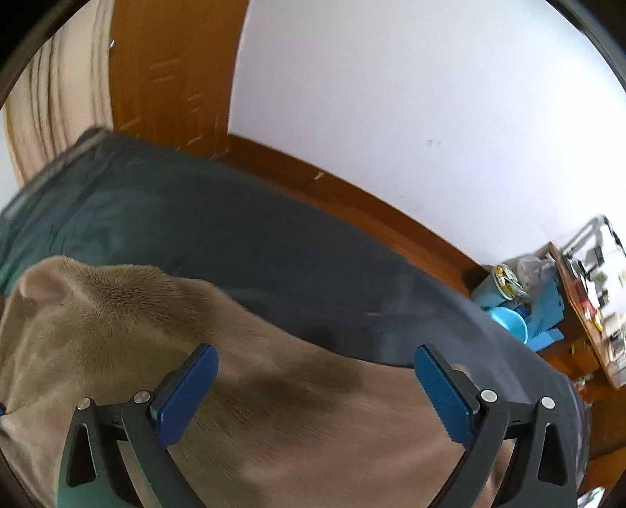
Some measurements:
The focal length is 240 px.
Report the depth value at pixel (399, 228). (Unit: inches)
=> 49.7
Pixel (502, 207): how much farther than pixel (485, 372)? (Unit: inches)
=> 29.0
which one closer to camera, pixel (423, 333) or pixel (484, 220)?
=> pixel (423, 333)
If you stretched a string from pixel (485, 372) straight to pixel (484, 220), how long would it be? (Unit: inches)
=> 45.5
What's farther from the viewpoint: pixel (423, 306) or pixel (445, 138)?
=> pixel (445, 138)
